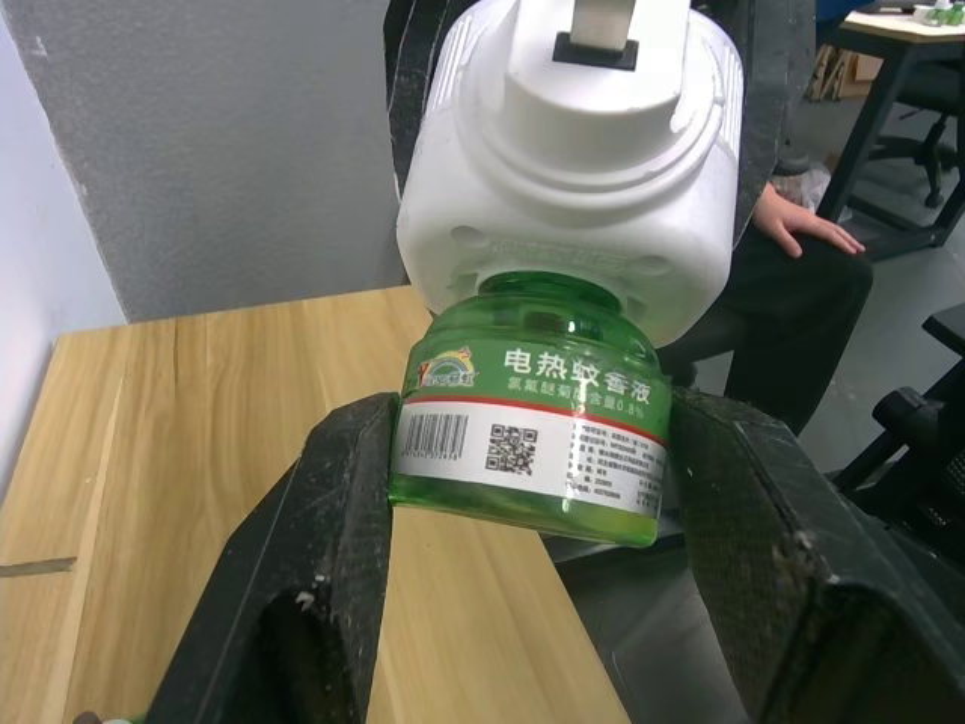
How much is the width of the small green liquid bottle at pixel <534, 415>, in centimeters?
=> Roughly 4.0 cm.
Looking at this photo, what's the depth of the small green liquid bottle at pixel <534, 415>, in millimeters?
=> Roughly 81 mm.
